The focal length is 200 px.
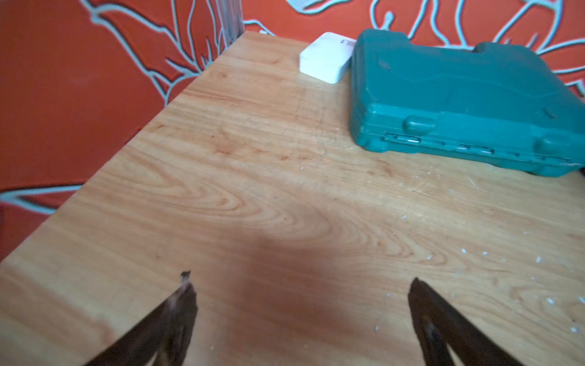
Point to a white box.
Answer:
(328, 57)

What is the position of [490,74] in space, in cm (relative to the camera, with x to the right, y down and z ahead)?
(22.2, -11.0, 23.4)

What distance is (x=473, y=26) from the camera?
0.320m

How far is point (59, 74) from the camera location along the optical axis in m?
0.192

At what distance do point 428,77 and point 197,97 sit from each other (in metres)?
0.291

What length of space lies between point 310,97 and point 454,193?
204 millimetres

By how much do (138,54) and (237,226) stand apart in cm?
24.9

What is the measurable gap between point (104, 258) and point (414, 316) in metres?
0.217

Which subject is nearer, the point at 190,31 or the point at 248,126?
the point at 248,126

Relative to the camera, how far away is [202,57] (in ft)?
1.187

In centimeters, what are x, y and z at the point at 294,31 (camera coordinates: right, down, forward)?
(-0.3, -26.3, 39.6)

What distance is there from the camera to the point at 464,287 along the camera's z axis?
0.161 m

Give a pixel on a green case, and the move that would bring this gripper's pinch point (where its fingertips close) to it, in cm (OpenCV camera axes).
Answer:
(459, 95), offset (16.8, -12.9, 11.5)

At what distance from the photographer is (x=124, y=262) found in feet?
0.530

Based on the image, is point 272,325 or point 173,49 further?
point 173,49

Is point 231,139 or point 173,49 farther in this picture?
point 173,49

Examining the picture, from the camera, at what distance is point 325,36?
354 mm

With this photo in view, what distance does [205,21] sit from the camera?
1.149 feet

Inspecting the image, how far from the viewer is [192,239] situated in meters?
0.173
